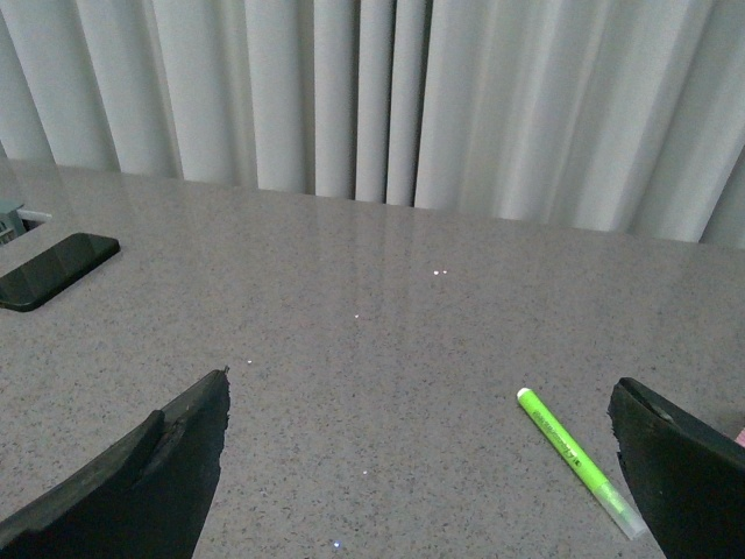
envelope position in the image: envelope not visible
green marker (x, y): (576, 459)
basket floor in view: no
